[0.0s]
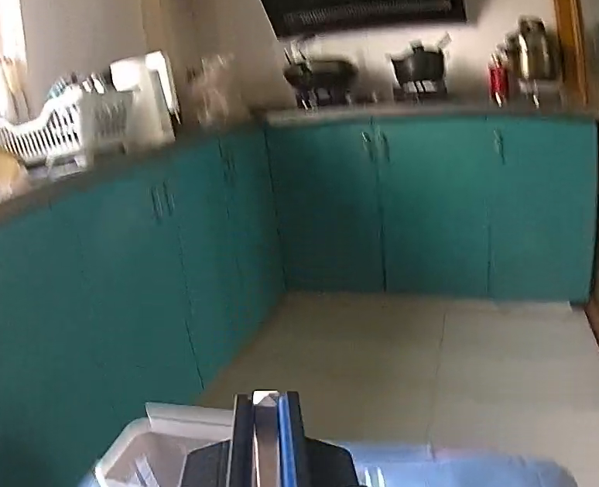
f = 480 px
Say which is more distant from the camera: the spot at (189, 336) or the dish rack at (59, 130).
spot at (189, 336)
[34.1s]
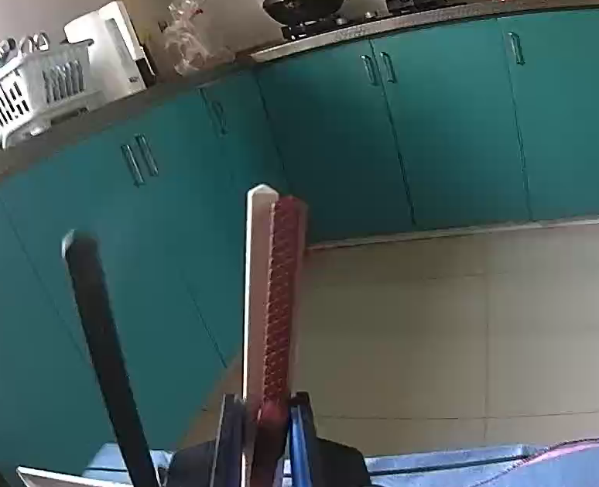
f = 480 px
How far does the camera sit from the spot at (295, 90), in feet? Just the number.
5.2
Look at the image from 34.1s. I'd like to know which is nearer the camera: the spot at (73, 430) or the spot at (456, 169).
spot at (73, 430)
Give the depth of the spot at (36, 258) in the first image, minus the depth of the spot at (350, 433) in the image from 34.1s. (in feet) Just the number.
-0.6
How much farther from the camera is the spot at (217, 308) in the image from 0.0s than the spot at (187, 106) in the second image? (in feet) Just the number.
0.9
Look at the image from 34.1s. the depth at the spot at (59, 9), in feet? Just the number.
4.7
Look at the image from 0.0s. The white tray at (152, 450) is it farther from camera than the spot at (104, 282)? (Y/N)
N
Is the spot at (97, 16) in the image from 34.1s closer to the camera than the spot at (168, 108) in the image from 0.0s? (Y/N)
Y
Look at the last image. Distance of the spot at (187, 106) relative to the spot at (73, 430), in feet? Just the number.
2.8
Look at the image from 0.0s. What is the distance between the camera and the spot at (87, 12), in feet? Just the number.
5.2
